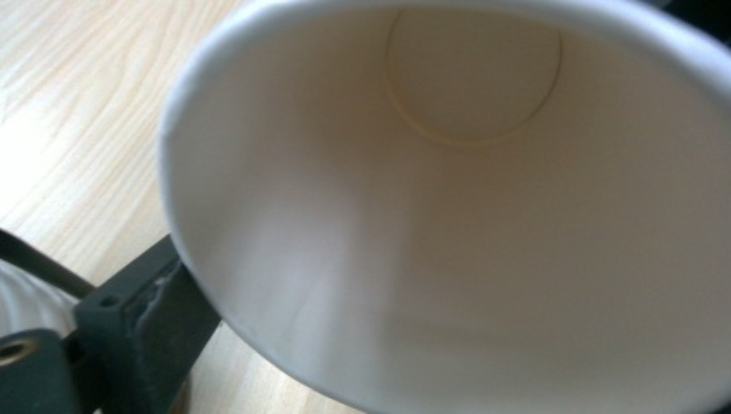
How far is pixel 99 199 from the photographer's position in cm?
23.2

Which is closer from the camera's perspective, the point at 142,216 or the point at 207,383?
the point at 207,383

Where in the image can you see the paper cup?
[483, 216]

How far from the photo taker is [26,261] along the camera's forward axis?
0.11 meters

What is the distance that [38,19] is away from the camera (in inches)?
11.69

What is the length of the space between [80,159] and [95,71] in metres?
0.08

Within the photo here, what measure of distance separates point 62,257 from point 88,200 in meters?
0.04

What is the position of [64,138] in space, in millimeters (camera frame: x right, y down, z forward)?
(-202, -45, 249)

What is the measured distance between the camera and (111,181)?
239mm

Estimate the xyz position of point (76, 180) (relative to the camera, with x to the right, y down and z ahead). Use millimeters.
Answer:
(-183, -17, 236)

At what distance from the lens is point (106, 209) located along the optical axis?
23.0cm

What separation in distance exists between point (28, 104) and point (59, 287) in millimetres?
213

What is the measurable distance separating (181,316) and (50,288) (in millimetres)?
98

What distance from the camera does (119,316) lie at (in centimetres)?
5.0

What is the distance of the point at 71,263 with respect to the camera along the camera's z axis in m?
0.21

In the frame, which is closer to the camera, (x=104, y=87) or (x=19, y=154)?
(x=19, y=154)

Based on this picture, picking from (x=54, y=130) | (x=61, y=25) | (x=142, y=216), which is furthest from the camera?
(x=61, y=25)

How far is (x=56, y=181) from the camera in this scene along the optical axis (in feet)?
0.77
